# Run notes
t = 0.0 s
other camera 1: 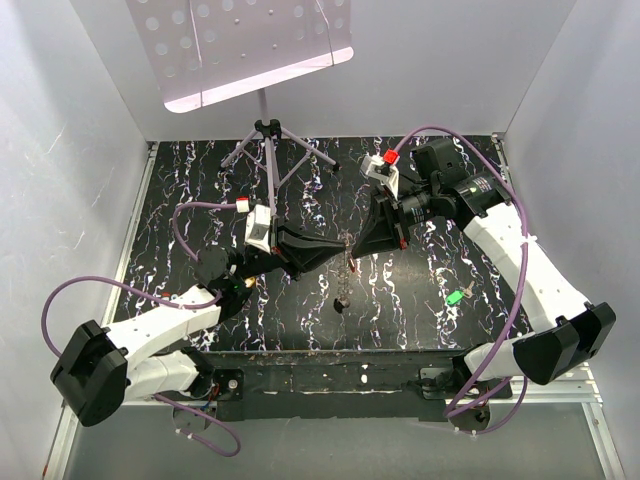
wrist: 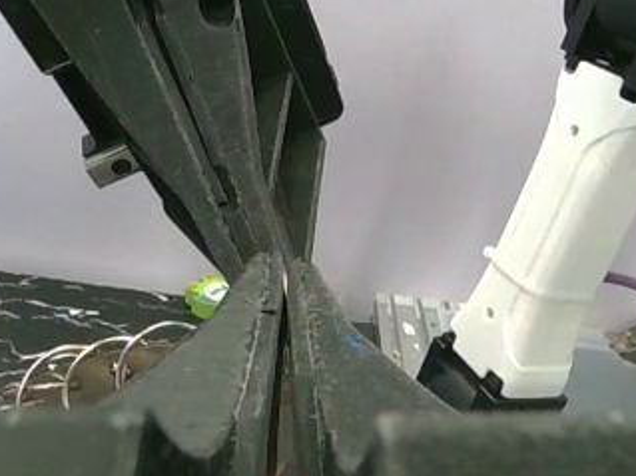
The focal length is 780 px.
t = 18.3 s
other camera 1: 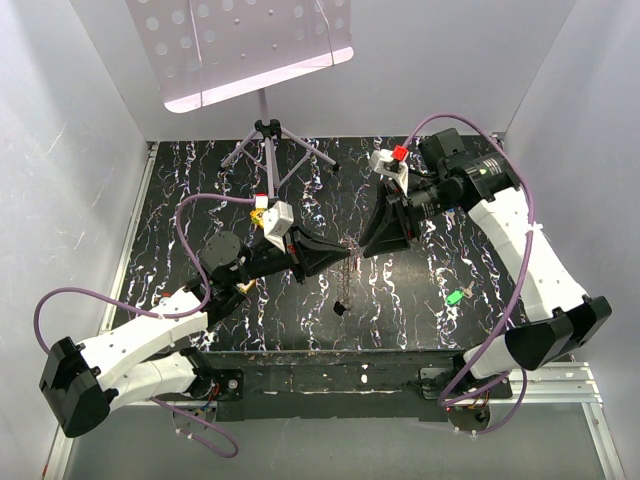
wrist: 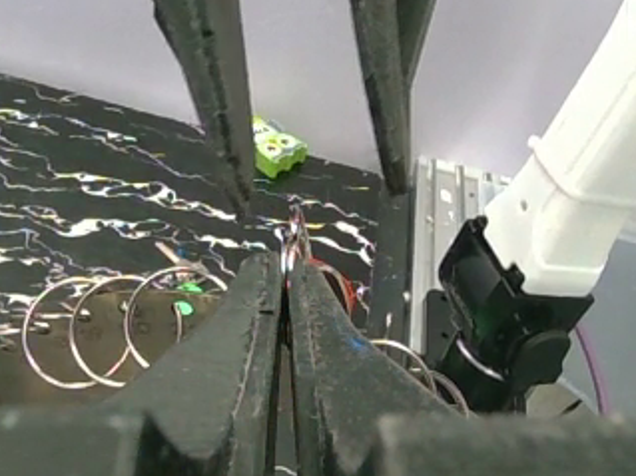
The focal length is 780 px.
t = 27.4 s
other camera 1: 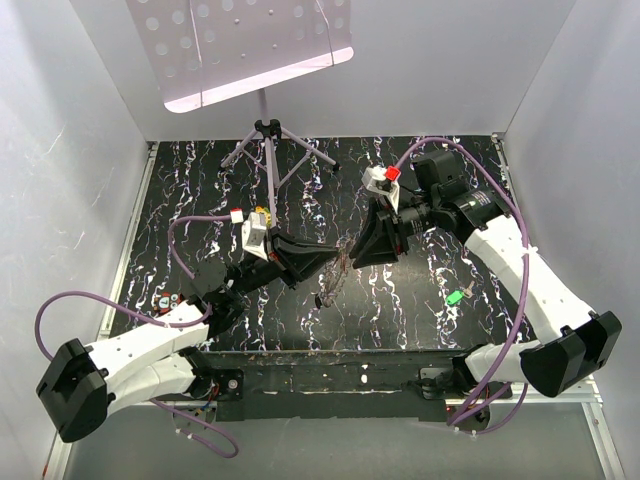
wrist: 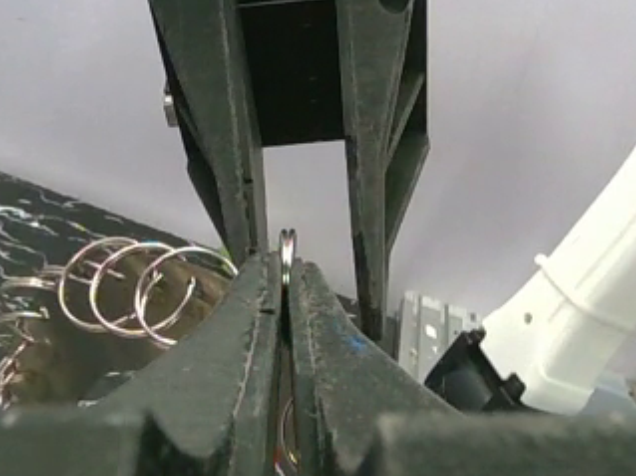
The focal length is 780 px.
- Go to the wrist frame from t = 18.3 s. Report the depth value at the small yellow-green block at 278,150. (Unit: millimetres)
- 722 millimetres
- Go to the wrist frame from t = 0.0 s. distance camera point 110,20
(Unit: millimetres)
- 167 millimetres
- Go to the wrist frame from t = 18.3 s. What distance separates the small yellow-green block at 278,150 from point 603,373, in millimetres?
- 336 millimetres
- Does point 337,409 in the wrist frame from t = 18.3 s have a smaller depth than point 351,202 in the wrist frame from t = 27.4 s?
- yes
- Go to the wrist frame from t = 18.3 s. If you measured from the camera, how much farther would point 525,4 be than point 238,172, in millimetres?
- 515 millimetres
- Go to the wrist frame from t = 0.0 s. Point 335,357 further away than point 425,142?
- no
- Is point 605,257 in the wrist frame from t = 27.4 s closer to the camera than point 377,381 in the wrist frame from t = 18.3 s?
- no
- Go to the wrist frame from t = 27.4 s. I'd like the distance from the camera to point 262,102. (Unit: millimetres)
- 231 millimetres
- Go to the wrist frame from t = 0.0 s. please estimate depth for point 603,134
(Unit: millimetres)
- 411 millimetres
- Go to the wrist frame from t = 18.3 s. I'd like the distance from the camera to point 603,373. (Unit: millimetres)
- 636 millimetres
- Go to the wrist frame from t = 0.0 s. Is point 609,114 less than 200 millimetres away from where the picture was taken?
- no
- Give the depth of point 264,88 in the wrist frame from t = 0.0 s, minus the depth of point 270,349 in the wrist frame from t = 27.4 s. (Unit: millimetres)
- 105 millimetres
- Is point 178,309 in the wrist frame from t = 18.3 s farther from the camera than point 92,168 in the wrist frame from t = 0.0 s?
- yes
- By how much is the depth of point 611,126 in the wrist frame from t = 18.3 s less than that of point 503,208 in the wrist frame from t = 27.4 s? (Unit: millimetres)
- 364 millimetres
